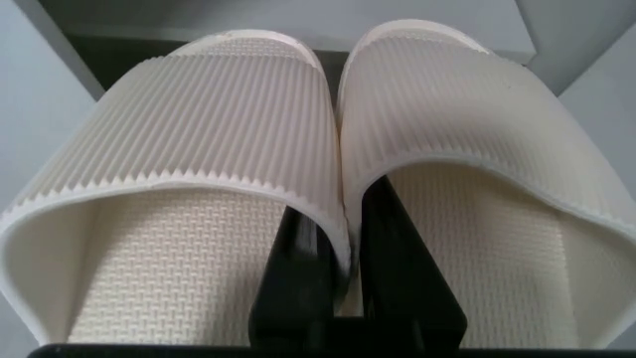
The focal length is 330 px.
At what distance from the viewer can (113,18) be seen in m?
0.238

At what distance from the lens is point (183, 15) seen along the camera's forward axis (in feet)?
0.771

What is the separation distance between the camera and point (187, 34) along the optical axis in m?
0.229

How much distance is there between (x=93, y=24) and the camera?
0.777ft

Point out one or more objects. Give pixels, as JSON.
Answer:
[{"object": "white slippers", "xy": [199, 129]}]
